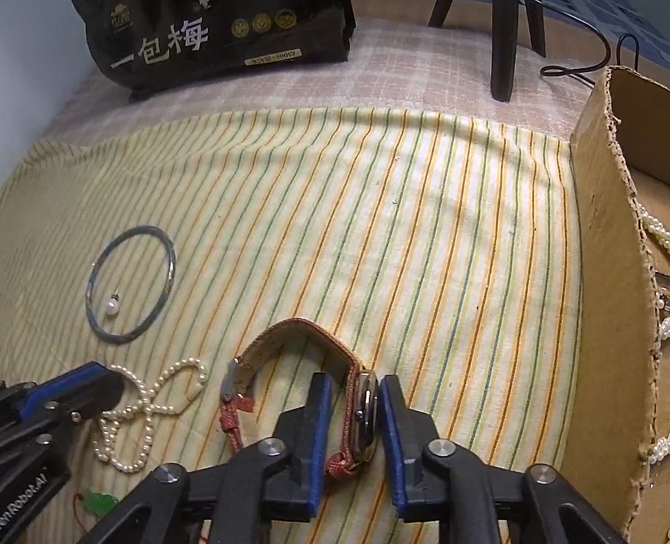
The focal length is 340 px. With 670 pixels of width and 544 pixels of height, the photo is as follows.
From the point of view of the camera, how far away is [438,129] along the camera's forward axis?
0.170 meters

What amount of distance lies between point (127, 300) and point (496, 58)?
28.4cm

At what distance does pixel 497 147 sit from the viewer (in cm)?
15.8

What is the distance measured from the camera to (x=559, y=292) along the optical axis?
0.125 metres

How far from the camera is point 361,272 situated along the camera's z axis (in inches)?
5.70

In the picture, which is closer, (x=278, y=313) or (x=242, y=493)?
(x=242, y=493)

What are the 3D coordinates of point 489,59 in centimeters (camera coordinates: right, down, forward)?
(12.2, -17.7, 21.4)

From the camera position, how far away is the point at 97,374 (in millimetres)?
132

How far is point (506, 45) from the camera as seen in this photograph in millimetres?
174

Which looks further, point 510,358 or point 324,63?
point 324,63

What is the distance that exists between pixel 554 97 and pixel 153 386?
314 millimetres

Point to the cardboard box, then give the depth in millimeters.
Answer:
[605,263], 95 millimeters

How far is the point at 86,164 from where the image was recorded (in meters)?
0.226

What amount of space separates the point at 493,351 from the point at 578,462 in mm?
57

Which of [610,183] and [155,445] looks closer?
[610,183]

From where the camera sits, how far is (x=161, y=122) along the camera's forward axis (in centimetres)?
23.1

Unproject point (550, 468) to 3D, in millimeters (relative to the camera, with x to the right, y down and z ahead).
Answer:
(52, 46, 58)

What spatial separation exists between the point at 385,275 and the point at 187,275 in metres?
0.098
